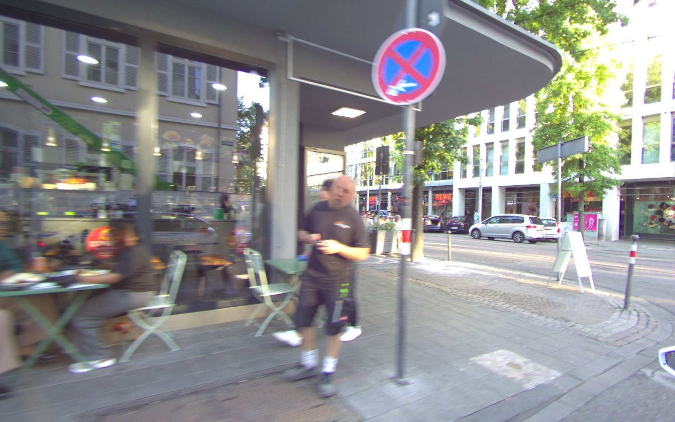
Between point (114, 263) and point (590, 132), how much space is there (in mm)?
22923

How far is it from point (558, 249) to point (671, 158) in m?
19.9

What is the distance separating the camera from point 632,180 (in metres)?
24.4

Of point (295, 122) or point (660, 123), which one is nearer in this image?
point (295, 122)

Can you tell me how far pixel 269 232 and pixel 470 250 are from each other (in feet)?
38.7

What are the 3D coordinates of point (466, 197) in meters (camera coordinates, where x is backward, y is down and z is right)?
(-35.81, -1.63, 13.06)

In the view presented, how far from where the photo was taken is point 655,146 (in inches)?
807

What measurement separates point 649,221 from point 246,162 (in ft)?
95.4

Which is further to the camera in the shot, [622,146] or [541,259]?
[622,146]

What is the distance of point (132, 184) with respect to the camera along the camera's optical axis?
3.59 m

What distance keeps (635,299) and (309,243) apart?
7202mm

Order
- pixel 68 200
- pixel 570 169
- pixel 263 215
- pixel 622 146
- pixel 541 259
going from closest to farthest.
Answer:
pixel 263 215 → pixel 68 200 → pixel 541 259 → pixel 570 169 → pixel 622 146

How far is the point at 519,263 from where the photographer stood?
11116 millimetres

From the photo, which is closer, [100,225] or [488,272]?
[100,225]

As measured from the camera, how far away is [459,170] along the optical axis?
3276cm

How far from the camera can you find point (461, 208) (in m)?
33.0

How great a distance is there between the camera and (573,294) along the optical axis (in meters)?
6.66

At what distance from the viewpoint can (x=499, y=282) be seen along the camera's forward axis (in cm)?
745

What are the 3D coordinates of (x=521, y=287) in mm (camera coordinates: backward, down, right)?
(-7022, 1448, 3677)

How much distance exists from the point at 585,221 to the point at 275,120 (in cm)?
2508

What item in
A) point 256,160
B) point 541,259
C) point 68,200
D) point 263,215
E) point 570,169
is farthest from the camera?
point 570,169

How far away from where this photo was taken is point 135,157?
3.57 m

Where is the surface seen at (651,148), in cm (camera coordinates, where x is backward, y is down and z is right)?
(-2115, -384, 1903)
